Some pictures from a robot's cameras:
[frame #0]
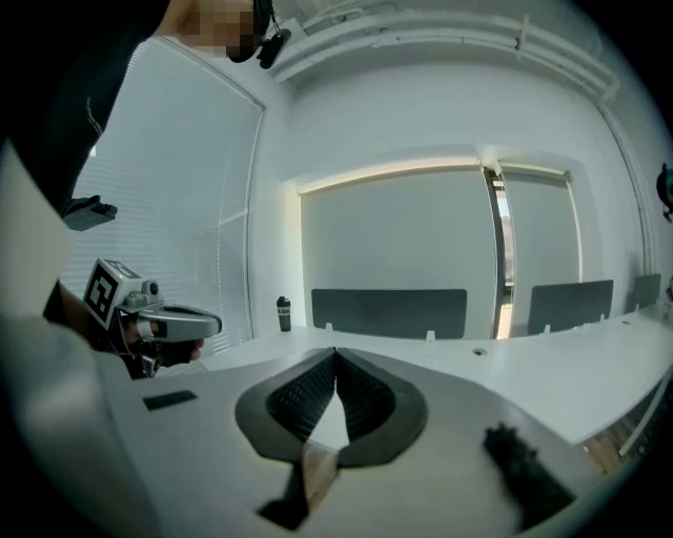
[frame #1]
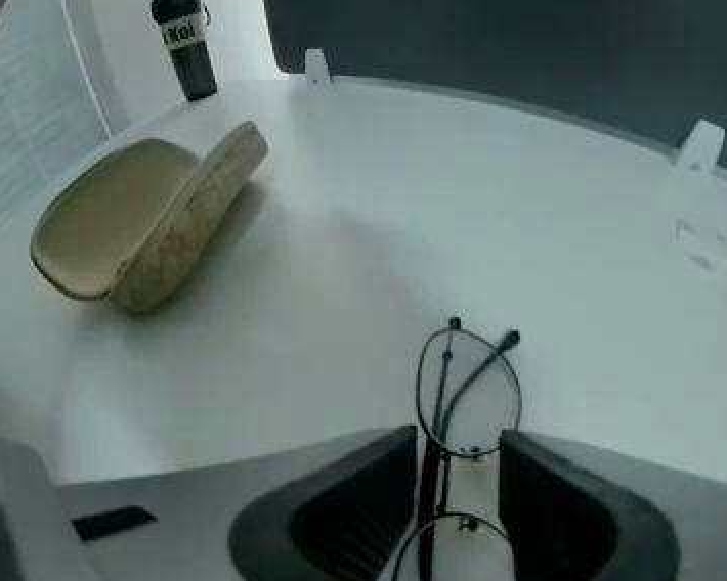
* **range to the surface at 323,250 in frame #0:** 109 cm
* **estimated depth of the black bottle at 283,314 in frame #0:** 89 cm
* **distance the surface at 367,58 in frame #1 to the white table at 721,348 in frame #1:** 50 cm
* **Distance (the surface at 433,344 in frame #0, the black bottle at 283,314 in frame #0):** 81 cm
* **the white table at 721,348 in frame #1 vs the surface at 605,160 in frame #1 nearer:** the white table at 721,348 in frame #1
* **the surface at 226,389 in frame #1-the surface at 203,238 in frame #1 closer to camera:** the surface at 226,389 in frame #1
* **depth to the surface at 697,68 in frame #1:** 14 cm
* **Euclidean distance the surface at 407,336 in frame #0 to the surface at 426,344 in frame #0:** 10 cm
